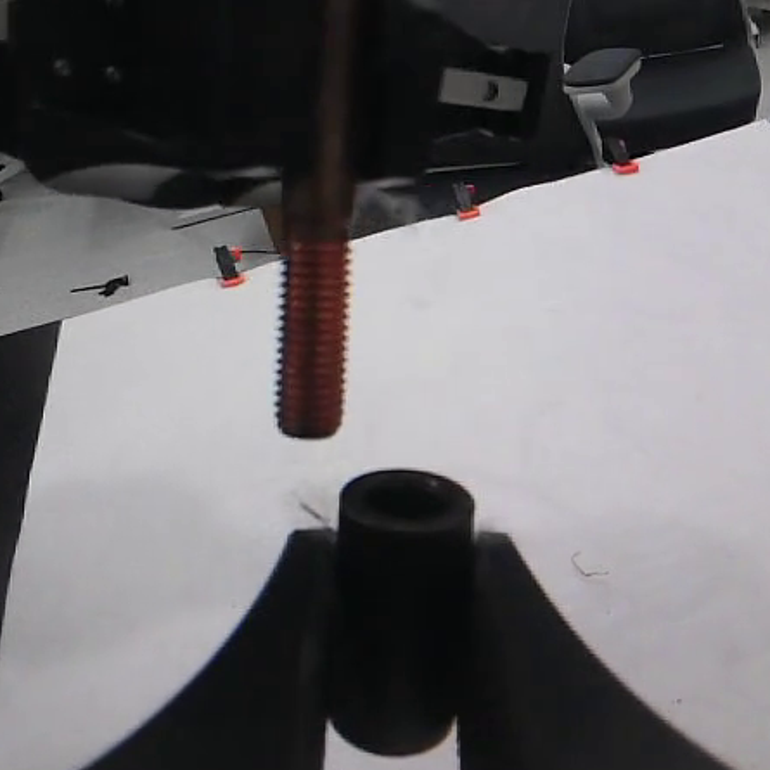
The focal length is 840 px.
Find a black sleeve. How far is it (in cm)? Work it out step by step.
Pixel: (407, 606)
Endpoints: (392, 756), (412, 471)
Size in pixels = sqrt((412 - 392)**2 + (756 - 471)**2) = 286 px
Actual size ~ 3.4 cm
Depth = focal length * actual size / size in pixels = 840 * 3.4 / 286 = 10.0 cm
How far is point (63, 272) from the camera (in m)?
2.73
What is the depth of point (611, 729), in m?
0.07
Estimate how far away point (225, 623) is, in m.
0.36
